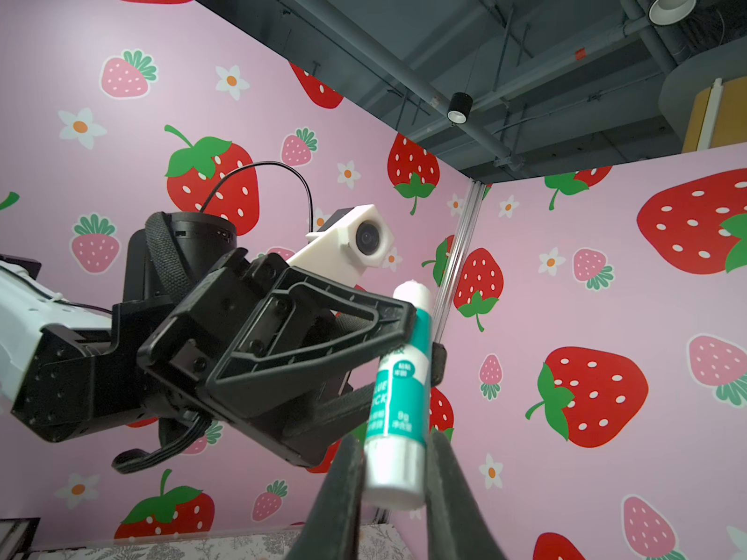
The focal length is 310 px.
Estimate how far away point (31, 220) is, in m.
0.528
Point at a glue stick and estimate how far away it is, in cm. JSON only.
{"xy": [398, 417], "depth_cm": 9.5}
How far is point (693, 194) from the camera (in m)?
0.540
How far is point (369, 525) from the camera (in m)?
0.838
